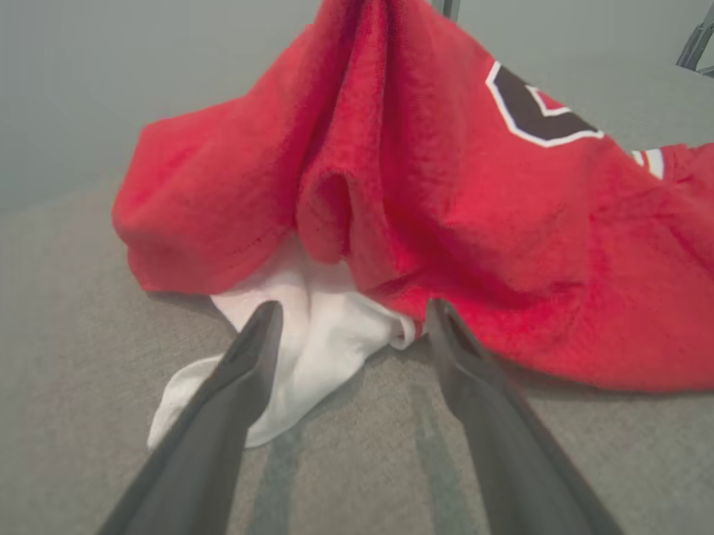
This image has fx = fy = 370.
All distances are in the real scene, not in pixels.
- point (x=1, y=450) distance from point (x=80, y=258): 10.7 centimetres
- sensor-to-point (x=624, y=490) distance: 12.3 centimetres
- depth at point (x=590, y=31): 76.5 centimetres
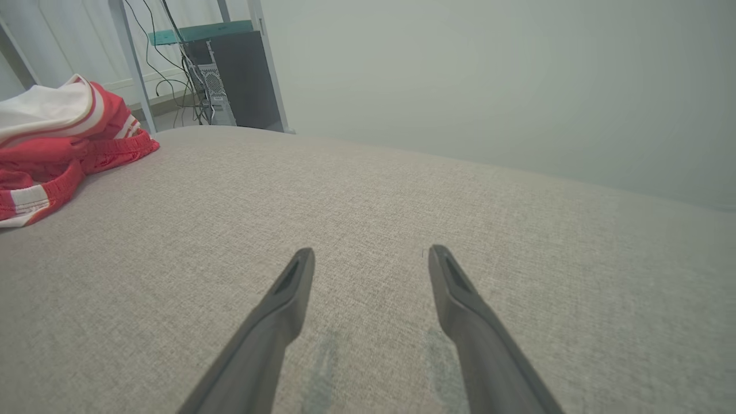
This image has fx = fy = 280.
- point (x=132, y=292) distance from point (x=107, y=47): 173.4 centimetres
- sensor-to-point (x=369, y=321) distance: 13.4 centimetres
- depth at point (x=132, y=292): 16.1 centimetres
